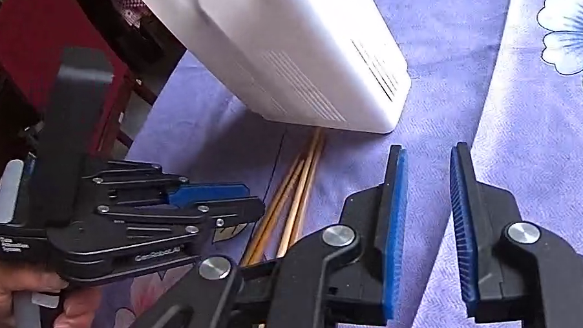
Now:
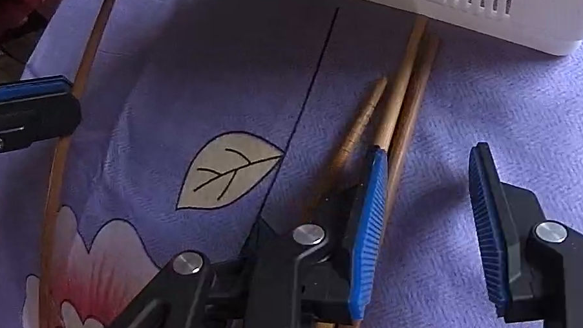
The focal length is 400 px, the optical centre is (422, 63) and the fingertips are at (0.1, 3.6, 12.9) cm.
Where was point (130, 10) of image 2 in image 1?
[179, 146]
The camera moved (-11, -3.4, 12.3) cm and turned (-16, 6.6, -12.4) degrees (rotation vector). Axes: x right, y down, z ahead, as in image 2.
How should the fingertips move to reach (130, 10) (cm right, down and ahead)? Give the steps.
Same point in image 1: (179, 146)
Lens distortion: too large to triangulate
Estimated depth ≈ 19.1 cm
Right of the camera ≈ -17.6 cm
Down from the camera ≈ -3.2 cm
From the fingertips = (right, down, depth) - fingertips = (-17.6, -3.2, 19.1) - (0.1, 3.6, 12.9) = (-17.7, -6.8, 6.2) cm
Between the fingers? no
